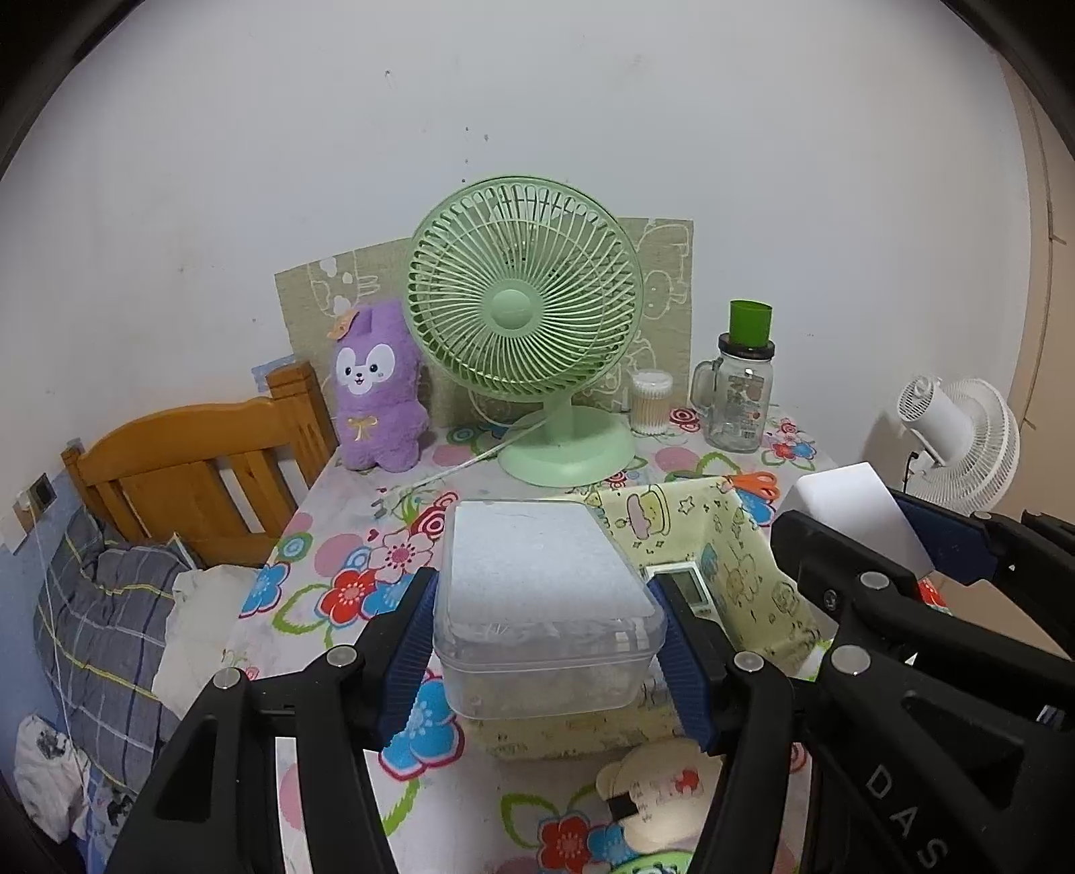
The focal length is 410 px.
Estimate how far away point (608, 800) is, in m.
0.186
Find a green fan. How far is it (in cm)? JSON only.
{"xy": [525, 316], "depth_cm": 32.1}
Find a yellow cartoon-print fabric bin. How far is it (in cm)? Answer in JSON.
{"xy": [740, 559], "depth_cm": 25.9}
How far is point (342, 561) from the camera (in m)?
0.389
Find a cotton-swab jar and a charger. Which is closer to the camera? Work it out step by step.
Cotton-swab jar: pixel (650, 401), depth ~ 52.2 cm
Charger: pixel (854, 511), depth ~ 9.7 cm
Depths: 9.7 < 52.2
Answer: charger
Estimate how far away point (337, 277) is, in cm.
48.1
